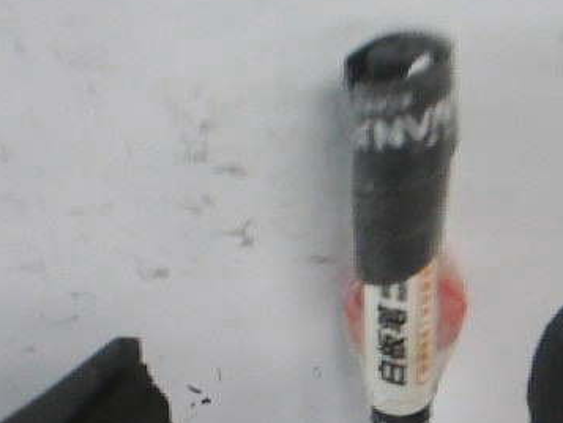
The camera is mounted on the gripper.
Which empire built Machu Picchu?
Machu Picchu was built by the Inca Empire.
Estimate the camera's range to the dropped marker at [399, 303].
6.3 in, roughly.
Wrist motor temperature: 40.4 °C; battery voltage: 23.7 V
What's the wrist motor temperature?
The wrist motor temperature is 40.4 °C.
How far from the camera would you say point [333, 327] is?
About 7.8 in from the camera.
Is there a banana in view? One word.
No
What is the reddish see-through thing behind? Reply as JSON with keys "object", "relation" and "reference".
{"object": "reddish see-through thing", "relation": "behind", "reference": "marker"}
Work out how far the dropped marker at [399, 303] is from point [89, 207].
I'd say 3.0 in.
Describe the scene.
A marker with a black upper part and a white label printed with dark and orange characters is seen against a pale, smudged surface. Something reddish and translucent sits behind its lower half. Dark shapes, probably the gripper's fingers, show at the lower left and right edges.
What is the distance between the camera and point [44, 193]?
7.2 in, roughly.
